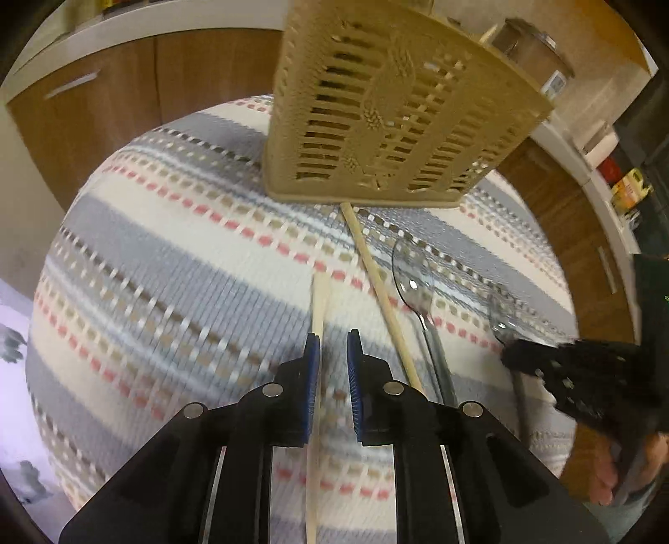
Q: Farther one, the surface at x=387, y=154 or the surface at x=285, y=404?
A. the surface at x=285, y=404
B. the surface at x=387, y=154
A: B. the surface at x=387, y=154
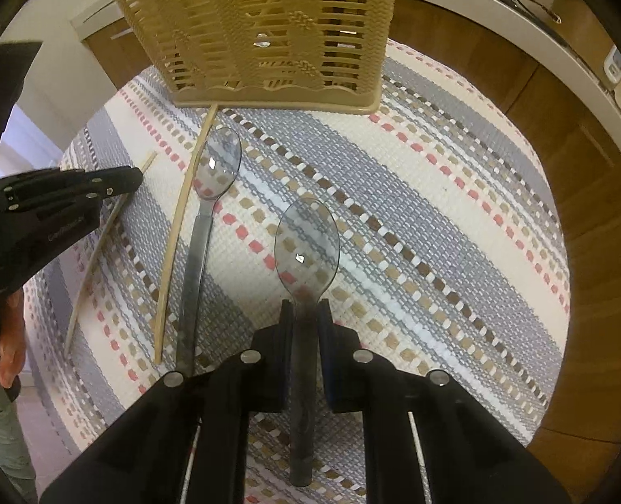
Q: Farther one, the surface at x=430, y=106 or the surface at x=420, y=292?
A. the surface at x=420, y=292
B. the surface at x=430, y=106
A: B. the surface at x=430, y=106
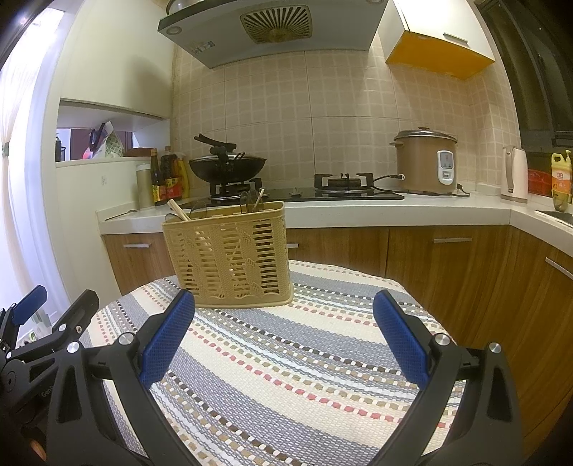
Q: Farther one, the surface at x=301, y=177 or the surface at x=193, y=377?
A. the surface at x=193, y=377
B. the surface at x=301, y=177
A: B. the surface at x=301, y=177
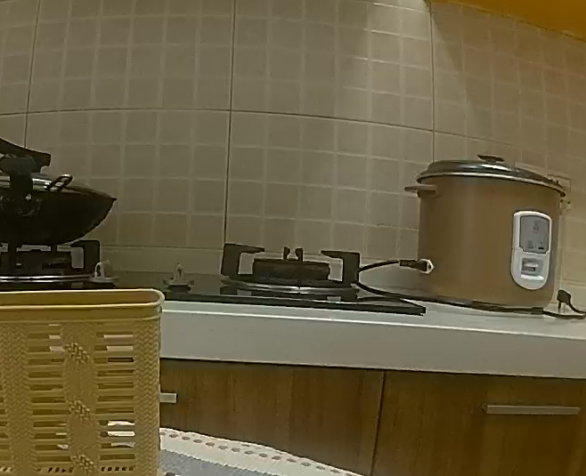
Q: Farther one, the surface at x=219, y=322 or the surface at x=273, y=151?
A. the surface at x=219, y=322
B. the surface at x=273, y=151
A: B. the surface at x=273, y=151
